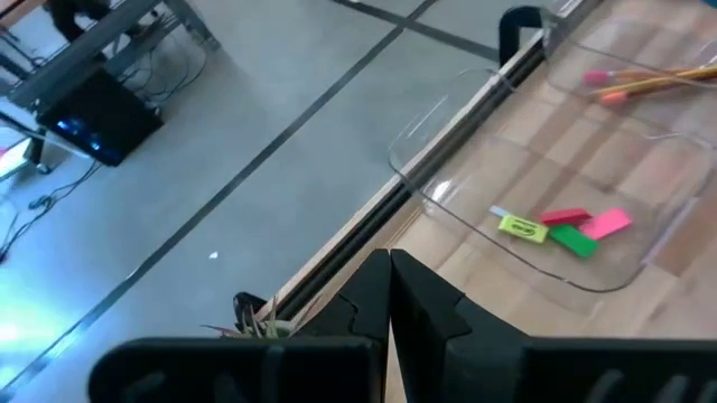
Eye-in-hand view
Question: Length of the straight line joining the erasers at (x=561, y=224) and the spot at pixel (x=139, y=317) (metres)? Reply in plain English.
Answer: I get 2.14 m.

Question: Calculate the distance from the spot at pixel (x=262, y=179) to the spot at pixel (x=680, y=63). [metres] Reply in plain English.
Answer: The distance is about 1.91 m.

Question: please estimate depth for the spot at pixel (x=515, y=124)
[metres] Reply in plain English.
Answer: The spot at pixel (x=515, y=124) sits about 0.49 m away.

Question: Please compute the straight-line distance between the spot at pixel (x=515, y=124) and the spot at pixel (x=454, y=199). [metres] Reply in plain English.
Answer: Estimated: 0.14 m.

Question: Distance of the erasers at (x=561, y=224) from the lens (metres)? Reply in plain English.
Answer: 0.40 m.

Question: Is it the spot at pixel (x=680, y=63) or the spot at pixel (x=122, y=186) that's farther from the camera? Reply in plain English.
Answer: The spot at pixel (x=122, y=186), I'd say.

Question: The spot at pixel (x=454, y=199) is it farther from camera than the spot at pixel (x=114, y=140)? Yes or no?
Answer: no

